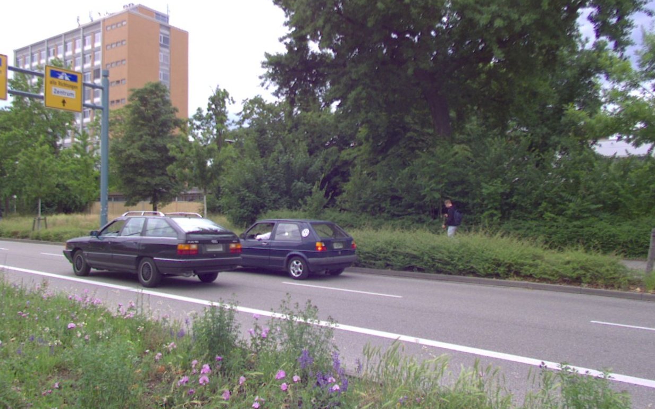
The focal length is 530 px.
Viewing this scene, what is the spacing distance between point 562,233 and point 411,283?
7616mm

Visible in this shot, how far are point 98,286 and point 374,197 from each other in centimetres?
1713

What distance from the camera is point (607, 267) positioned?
11.0 metres

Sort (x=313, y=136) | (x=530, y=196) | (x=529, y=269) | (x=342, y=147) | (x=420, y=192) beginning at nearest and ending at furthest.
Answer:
(x=529, y=269) < (x=530, y=196) < (x=420, y=192) < (x=342, y=147) < (x=313, y=136)

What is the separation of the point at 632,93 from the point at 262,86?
1719cm

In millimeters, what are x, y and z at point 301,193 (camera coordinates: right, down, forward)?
(-1546, -630, 30543)

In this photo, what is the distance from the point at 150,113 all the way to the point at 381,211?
25.7m

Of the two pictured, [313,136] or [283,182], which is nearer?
[283,182]

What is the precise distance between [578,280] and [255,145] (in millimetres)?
22124

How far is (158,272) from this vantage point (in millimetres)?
9779

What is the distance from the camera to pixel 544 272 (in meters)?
11.7

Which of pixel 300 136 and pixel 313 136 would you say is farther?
pixel 313 136

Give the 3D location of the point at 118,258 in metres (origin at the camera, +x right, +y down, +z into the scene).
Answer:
(-4.23, 1.07, 10.41)

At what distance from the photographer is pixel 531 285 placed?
11.5 m

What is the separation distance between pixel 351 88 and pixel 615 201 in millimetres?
10249

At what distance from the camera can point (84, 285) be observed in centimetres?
1029

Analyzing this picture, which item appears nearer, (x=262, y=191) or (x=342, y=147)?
(x=262, y=191)

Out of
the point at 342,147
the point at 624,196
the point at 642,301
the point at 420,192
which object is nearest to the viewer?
the point at 642,301

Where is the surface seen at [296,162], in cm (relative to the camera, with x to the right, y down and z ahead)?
(-212, -273, 3558)

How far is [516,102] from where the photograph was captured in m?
24.5

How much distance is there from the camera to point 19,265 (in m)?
14.2

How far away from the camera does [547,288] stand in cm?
1129

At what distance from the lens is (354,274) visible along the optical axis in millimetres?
11366
